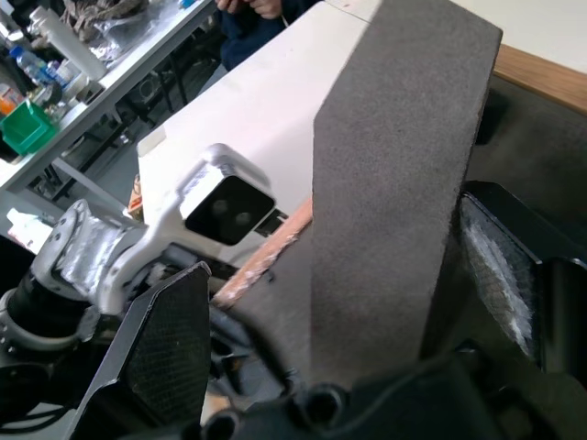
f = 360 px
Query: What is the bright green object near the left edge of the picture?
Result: A green plastic bin
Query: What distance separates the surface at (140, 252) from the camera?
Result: 177mm
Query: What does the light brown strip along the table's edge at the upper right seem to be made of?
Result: It seems to be made of wood.
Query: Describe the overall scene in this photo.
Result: A tall grey block stands between the black fingers of a gripper, with a robot arm carrying a camera-like device to the left. Behind them are a white tabletop and a person whose hands are visible at the top. A cluttered workbench with bottles and other items fills the upper left.
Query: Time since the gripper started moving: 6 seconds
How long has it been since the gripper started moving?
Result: 6 seconds
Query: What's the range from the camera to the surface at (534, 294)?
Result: 64mm
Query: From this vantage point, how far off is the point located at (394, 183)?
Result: 89mm
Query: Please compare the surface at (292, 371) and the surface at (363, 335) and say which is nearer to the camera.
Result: the surface at (363, 335)
